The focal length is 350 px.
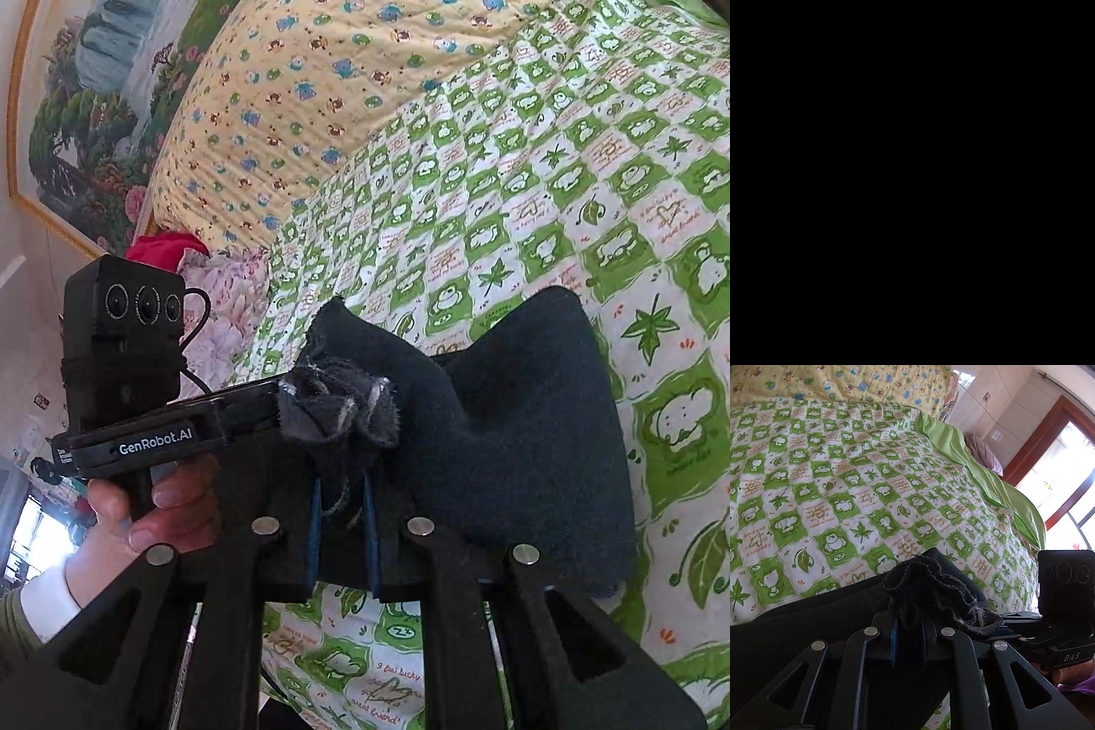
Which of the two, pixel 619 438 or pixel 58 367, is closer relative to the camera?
pixel 619 438

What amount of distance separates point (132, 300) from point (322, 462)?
133mm

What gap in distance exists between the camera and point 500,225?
23.4 centimetres

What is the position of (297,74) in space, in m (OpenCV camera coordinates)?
(-0.101, -0.485, 0.416)

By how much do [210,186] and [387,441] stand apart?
2.435ft

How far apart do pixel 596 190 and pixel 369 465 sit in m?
0.215

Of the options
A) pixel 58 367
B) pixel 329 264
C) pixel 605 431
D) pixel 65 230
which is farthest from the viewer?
pixel 58 367

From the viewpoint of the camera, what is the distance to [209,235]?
0.713 m

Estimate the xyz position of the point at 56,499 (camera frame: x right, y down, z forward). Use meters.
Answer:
(-2.513, 1.112, 1.808)

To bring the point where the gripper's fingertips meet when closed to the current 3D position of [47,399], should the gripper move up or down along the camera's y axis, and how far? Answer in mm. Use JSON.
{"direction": "down", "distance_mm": 251}

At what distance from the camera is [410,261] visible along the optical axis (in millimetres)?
318

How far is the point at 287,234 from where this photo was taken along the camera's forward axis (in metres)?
0.664

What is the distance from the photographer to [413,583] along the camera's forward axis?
0.065 meters

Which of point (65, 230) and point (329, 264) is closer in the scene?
point (329, 264)

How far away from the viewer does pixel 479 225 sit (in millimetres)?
251

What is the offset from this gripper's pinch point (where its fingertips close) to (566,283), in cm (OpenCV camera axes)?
(11.8, -8.2, 3.2)

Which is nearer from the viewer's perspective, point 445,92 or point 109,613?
point 109,613

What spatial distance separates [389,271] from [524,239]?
0.154 metres

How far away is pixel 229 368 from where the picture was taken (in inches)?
23.98

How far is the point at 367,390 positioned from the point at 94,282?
0.133 m

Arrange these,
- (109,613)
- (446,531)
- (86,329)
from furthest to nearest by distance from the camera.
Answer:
(86,329) → (446,531) → (109,613)

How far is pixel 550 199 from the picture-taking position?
0.202 m

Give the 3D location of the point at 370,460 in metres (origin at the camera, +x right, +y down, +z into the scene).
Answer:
(0.002, 0.031, 0.109)

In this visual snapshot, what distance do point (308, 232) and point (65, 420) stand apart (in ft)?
9.756

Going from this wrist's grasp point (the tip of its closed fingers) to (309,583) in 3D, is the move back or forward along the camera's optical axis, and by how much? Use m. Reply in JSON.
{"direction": "back", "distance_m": 0.063}

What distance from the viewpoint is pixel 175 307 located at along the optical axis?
19.1 centimetres

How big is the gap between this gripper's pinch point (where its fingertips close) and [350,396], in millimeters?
33
